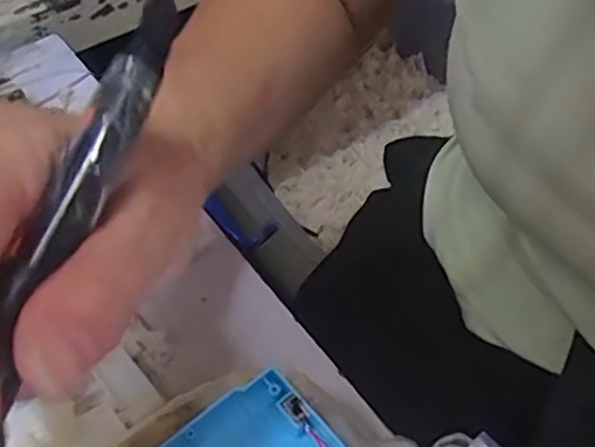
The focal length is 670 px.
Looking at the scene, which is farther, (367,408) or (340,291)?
(340,291)

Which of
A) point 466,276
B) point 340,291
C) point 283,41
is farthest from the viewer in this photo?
point 340,291

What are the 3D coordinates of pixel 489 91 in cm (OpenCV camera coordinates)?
(7.5, -5.2, 27.1)

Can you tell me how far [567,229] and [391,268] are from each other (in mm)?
231

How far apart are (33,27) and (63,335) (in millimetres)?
364

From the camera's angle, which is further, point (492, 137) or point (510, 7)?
point (492, 137)

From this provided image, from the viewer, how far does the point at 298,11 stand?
32.5 cm

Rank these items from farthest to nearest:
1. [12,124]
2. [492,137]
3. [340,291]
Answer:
[340,291]
[492,137]
[12,124]

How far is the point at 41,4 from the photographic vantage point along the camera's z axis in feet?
1.452

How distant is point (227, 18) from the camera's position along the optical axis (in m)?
0.320

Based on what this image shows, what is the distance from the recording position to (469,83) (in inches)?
11.26

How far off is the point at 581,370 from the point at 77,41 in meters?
0.384

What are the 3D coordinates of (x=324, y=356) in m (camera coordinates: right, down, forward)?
(0.012, 0.061, 0.312)

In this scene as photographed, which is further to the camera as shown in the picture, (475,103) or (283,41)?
(283,41)

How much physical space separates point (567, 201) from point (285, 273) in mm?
537

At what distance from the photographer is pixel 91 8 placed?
1.521 ft

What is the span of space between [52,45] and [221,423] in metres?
0.303

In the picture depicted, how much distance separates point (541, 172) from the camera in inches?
10.41

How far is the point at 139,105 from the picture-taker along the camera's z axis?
17.1cm

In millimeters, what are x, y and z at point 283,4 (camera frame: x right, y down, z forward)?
(-7, -106, 324)

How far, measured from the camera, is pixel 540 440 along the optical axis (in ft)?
1.103

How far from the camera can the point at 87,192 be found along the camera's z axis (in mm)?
163

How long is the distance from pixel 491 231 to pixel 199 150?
221mm
